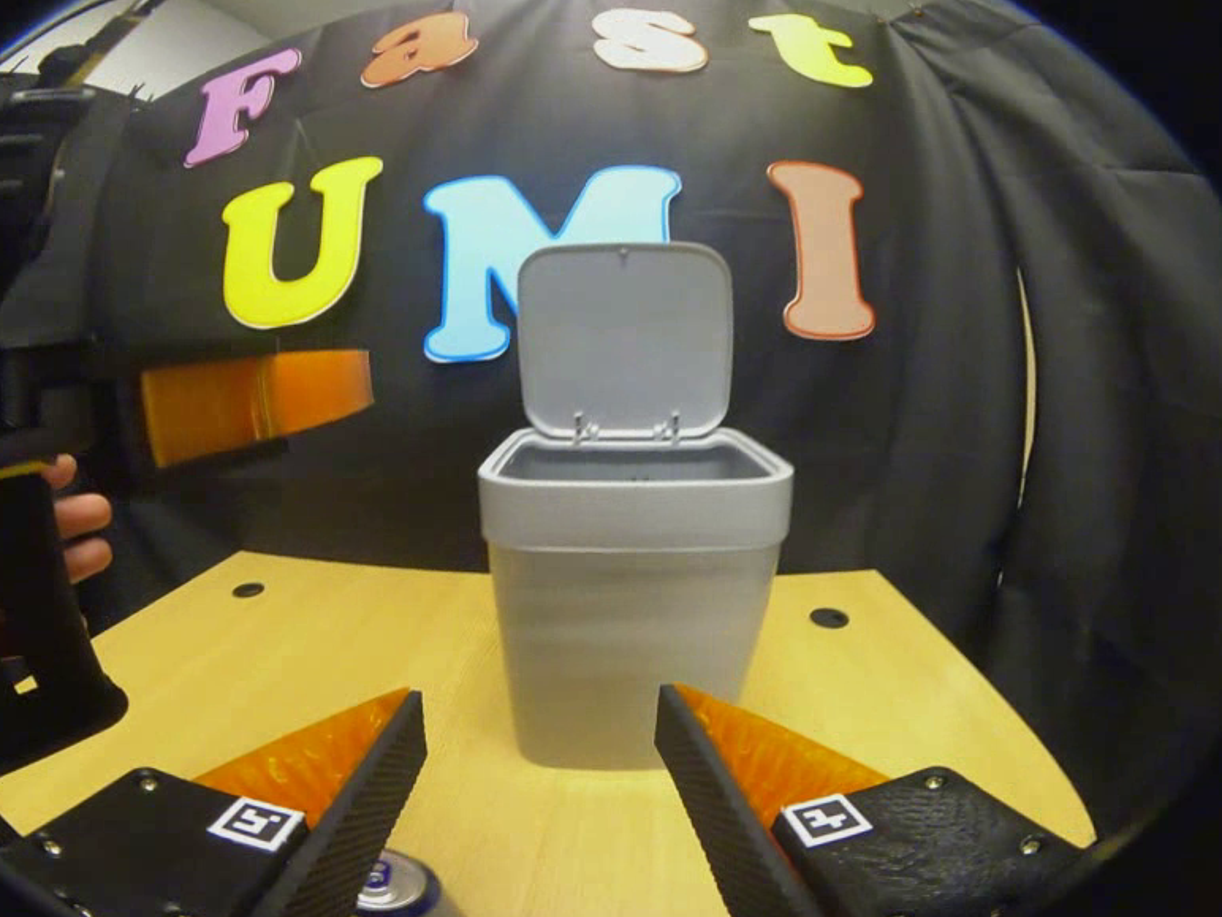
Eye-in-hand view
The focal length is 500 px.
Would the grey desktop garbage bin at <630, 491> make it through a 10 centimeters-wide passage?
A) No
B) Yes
A
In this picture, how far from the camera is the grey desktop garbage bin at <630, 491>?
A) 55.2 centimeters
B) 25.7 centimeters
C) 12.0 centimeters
B
